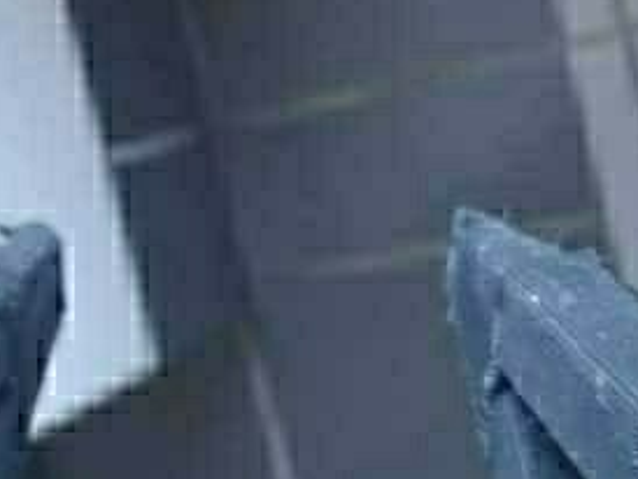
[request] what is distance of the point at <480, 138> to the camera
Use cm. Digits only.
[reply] 110.3
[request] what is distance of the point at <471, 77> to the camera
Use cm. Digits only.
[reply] 109.7
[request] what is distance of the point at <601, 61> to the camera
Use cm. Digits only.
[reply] 107.2
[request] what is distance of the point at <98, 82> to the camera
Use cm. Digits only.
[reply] 101.8
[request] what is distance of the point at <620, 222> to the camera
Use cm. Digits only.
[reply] 108.9
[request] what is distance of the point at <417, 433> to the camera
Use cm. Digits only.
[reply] 116.9
